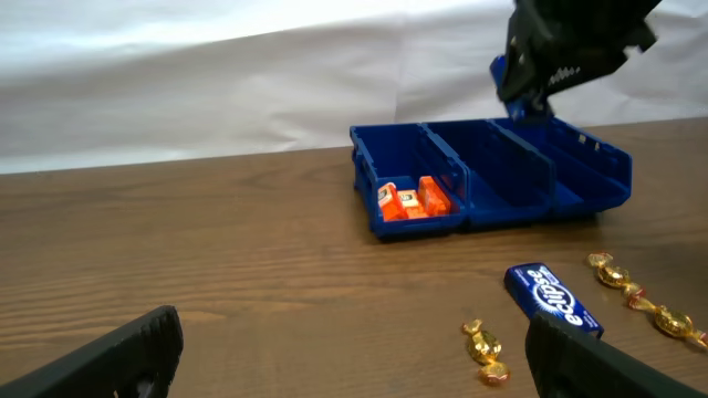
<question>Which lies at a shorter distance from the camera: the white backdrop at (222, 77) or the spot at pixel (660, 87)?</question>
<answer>white backdrop at (222, 77)</answer>
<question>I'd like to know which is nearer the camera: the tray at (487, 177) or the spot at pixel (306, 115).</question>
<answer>tray at (487, 177)</answer>
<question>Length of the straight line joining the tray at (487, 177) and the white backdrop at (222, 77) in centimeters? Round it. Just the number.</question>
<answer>41</answer>
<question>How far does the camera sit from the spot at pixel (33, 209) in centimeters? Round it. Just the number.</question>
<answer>46</answer>
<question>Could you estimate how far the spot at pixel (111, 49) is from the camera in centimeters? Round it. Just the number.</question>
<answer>49</answer>
